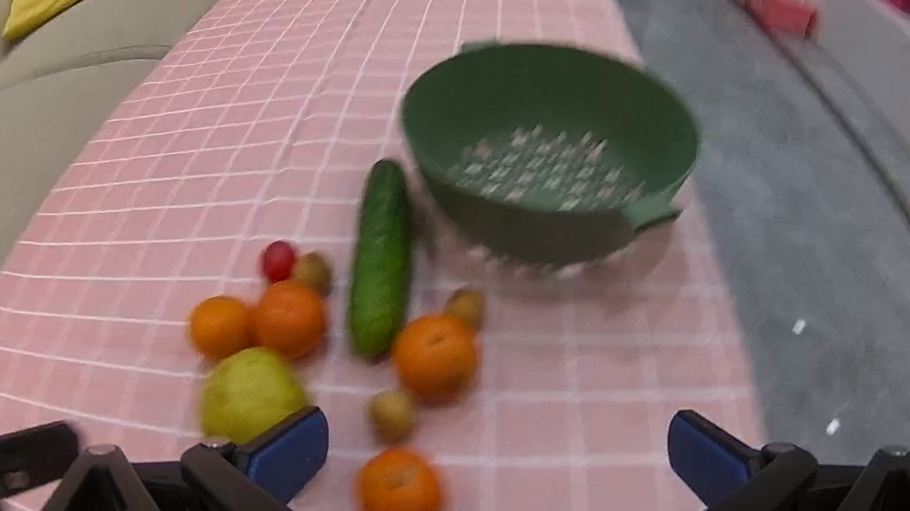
Query: Teleop here, how wide is the cucumber so I can set the jaws? Answer in a sentence.
Result: I'd put it at 0.035 m.
Query: What's the camera depth reading for the cucumber? Tell me briefly.
Result: Roughly 0.311 m from the viewpoint.
Query: Camera distance of the red tomato? Tell me briefly.
Result: Somewhere near 0.323 m.
Query: From the camera, how far is the green colander? Tell me briefly.
Result: Close to 0.426 m.
